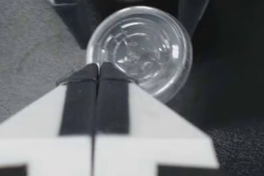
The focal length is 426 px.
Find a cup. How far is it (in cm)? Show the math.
Pixel: (140, 49)
Edge pixels: (100, 24), (190, 70)
Apparent size = √((190 - 100)² + (70 - 24)²) = 101 px
Real size ≈ 4.4 cm
Depth = focal length × real size / apparent size = 426 × 4.4 / 101 = 18.6 cm
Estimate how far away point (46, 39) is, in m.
0.24
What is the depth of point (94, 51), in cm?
18.0
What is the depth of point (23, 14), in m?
0.25
